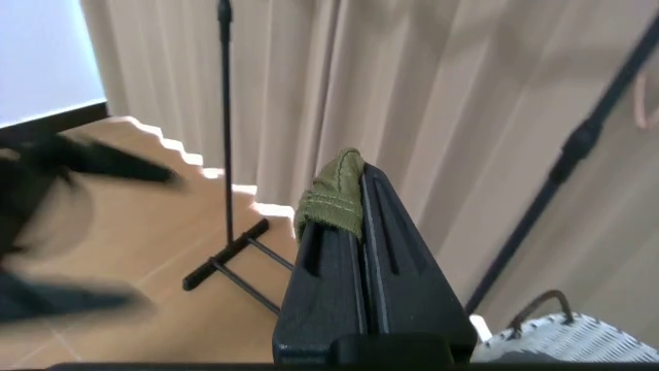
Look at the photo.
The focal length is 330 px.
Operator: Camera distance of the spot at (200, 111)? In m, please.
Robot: ~1.234 m
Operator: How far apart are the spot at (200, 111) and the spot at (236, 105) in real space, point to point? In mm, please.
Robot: ~216 mm
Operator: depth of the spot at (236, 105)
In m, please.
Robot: ~1.103 m
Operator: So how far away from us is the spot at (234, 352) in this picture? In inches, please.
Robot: ~36.3 in
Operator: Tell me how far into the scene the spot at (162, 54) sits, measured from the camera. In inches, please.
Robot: ~46.4 in
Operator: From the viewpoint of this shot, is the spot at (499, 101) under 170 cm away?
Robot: Yes
